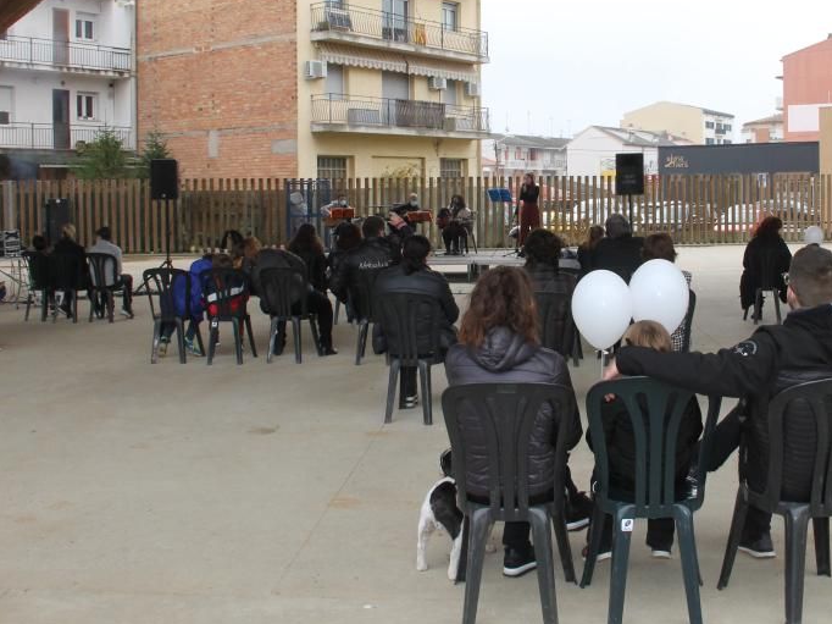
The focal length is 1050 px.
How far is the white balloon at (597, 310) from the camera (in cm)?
418.0
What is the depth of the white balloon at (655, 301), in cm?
423.8
